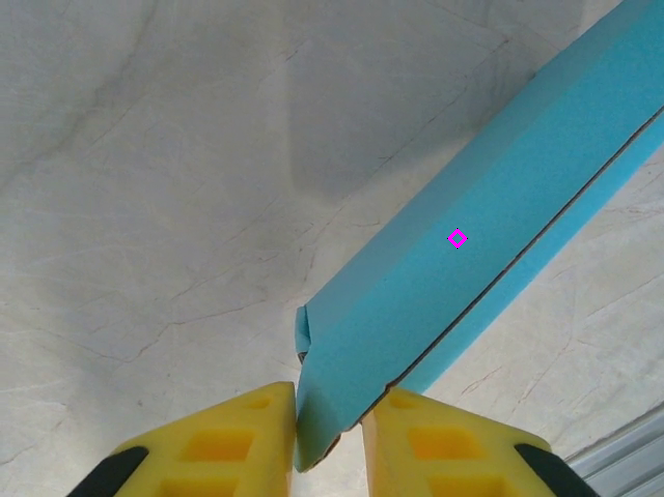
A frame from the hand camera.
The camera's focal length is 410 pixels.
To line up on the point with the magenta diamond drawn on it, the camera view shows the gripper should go up.
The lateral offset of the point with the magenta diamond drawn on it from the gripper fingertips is 3 cm to the right.
